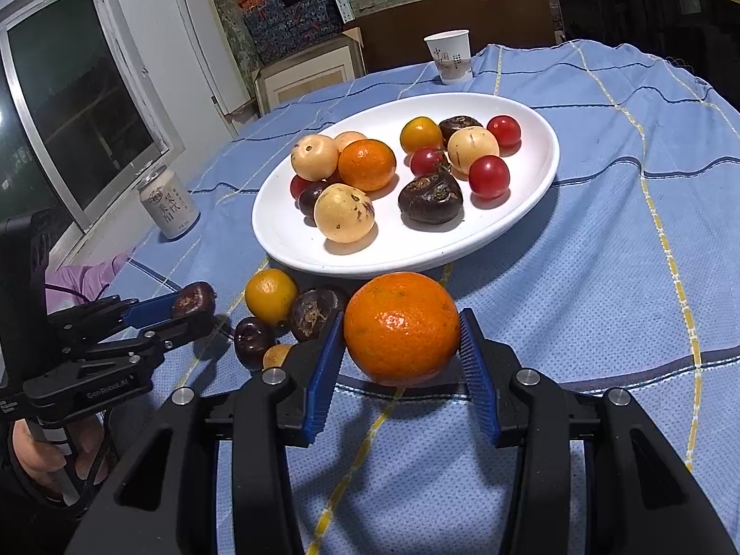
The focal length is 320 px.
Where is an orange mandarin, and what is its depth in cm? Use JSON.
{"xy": [401, 329], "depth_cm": 10.4}
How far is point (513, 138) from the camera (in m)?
0.243
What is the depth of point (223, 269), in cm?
26.5
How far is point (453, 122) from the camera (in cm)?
27.5
